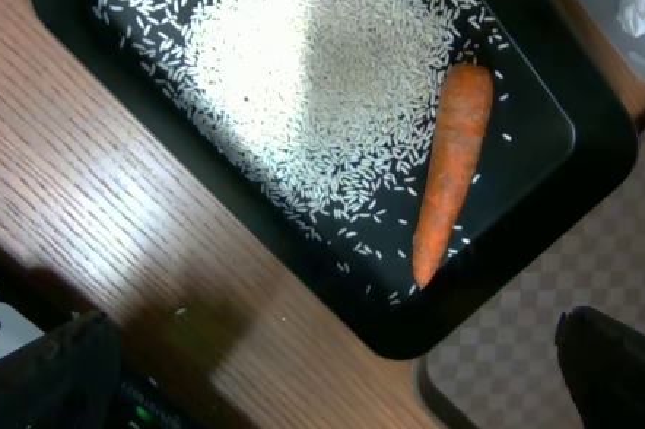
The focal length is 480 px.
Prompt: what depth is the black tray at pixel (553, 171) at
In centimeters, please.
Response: 29.1 cm

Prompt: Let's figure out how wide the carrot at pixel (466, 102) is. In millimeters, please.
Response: 24 mm

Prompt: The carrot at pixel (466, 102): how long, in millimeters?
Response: 122 mm

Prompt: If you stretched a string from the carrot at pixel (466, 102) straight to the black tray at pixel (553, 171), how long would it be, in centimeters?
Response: 8.7 cm

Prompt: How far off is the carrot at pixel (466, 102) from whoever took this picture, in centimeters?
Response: 24.8 cm

